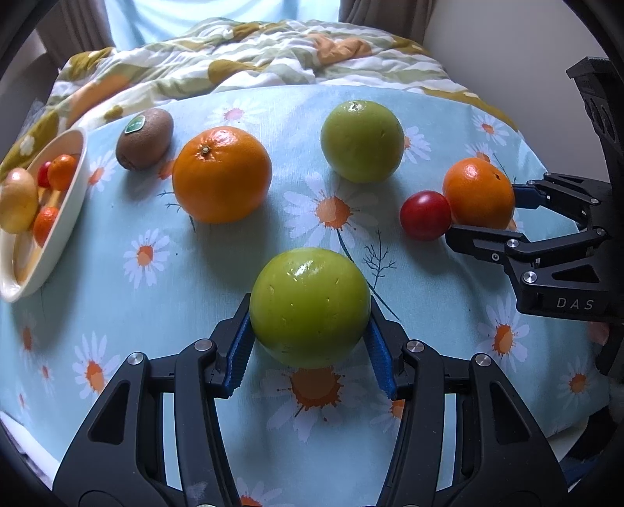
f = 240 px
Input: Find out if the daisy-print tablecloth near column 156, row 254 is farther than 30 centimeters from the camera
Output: No.
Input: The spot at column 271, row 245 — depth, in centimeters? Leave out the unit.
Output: 14.1
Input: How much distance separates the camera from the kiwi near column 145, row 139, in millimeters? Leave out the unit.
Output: 140
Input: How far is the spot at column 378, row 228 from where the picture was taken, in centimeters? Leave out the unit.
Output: 15.0
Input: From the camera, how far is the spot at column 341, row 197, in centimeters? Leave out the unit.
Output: 15.7
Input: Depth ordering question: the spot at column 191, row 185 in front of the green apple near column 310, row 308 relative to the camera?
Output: No.
